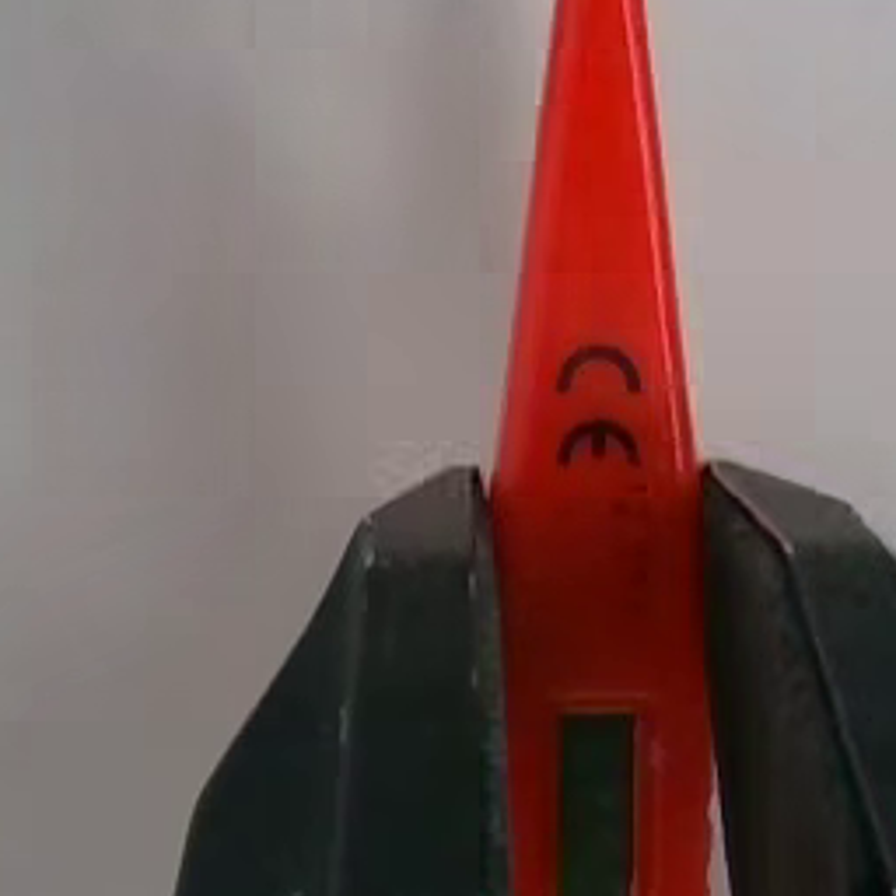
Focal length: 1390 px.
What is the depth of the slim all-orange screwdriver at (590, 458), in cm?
9.1
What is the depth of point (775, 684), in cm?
7.4
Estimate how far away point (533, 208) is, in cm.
9.2
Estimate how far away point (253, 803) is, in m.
0.07
